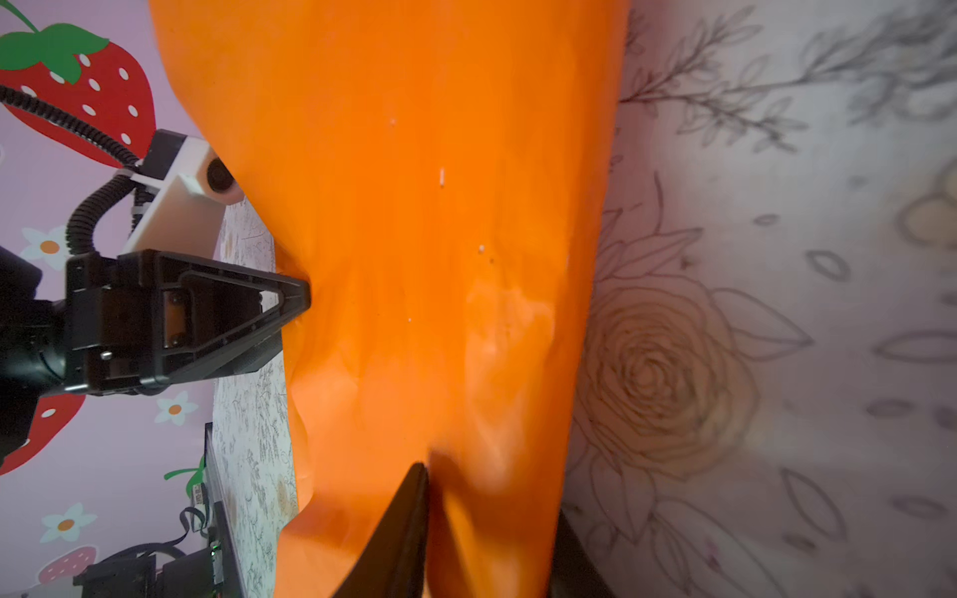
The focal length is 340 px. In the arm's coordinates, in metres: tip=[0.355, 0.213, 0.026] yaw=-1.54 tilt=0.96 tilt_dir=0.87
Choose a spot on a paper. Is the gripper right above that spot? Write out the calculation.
Paper: at (414, 207)
Going straight down, the gripper lands at: (469, 483)
Error right in the image ≈ -0.002 m
Error up in the image ≈ 0.071 m
Image right, in the arm's axes = (cos(yaw), sin(yaw)) = (cos(-1.54), sin(-1.54)) = (0.031, -1.000)
Image up, in the arm's axes = (-sin(yaw), cos(yaw)) = (1.000, 0.031)
Move = error right · image right + error up · image up = -0.002 · (0.031, -1.000) + 0.071 · (1.000, 0.031) = (0.071, 0.004) m
Target = tip + move = (0.355, 0.213) + (0.071, 0.004) = (0.426, 0.217) m
Length of the move = √(0.071² + 0.004²) = 0.071 m
Lined up (within 0.02 m)? 0.071 ≥ 0.02, so no
